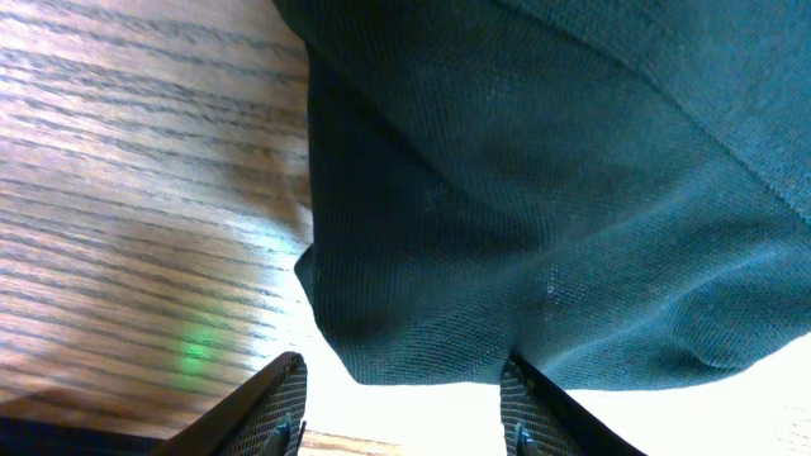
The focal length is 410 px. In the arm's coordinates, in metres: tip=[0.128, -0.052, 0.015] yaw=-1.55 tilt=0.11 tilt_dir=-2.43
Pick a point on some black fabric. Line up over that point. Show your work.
Black fabric: pixel (561, 156)
Where the gripper would land: (403, 372)
Gap right in the picture: about 0.033 m
Gap up in the picture: about 0.047 m
Picture right, in the arm's axes = (cos(yaw), sin(yaw)) = (cos(-1.55), sin(-1.55)) = (0.021, -1.000)
Picture up, in the arm's axes = (-sin(yaw), cos(yaw)) = (1.000, 0.021)
Move = gap right * picture right + gap up * picture up = 0.033 * (0.021, -1.000) + 0.047 * (1.000, 0.021) = (0.048, -0.032) m
New position = tip + move = (0.128, -0.052) + (0.048, -0.032) = (0.176, -0.084) m
Length of the move = sqrt(0.048^2 + (-0.032)^2) = 0.058 m
Already lined up (within 0.02 m)? 0.058 >= 0.02, so no
